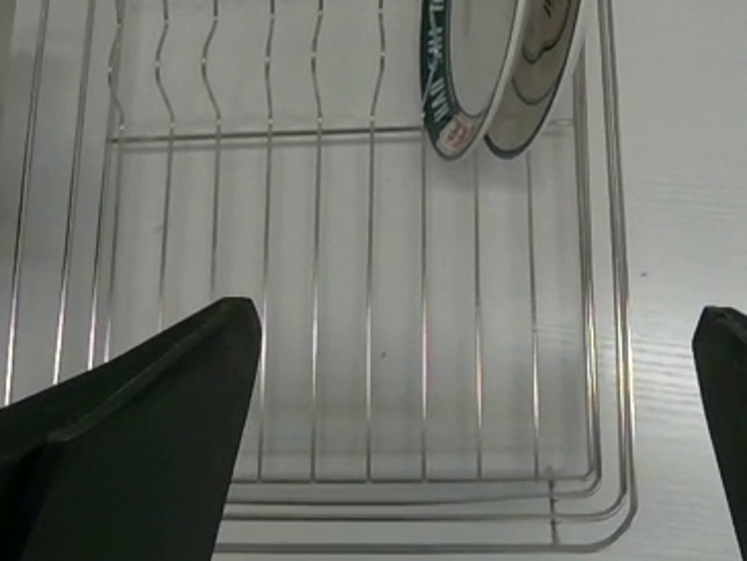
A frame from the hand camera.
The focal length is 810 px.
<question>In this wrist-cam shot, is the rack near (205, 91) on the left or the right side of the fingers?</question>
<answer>left</answer>
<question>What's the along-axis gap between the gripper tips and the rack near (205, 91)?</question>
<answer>about 11.9 in</answer>
